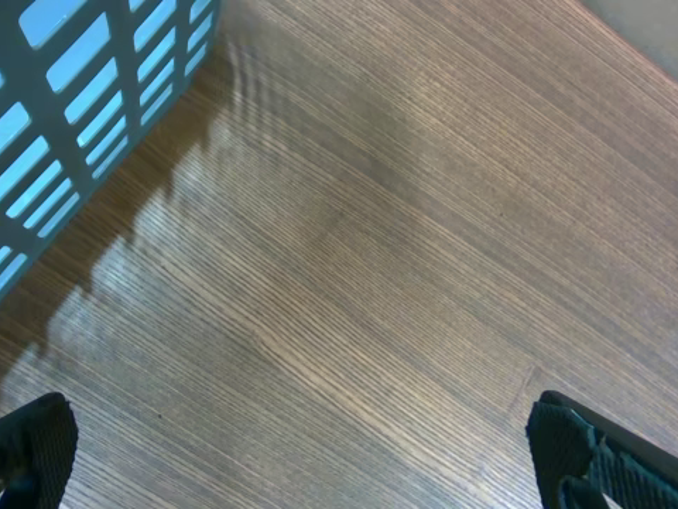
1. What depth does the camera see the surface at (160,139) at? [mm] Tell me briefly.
277mm from the camera.
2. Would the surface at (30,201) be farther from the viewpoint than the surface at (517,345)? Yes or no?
No
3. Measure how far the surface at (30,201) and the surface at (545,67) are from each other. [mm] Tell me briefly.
About 369mm apart.
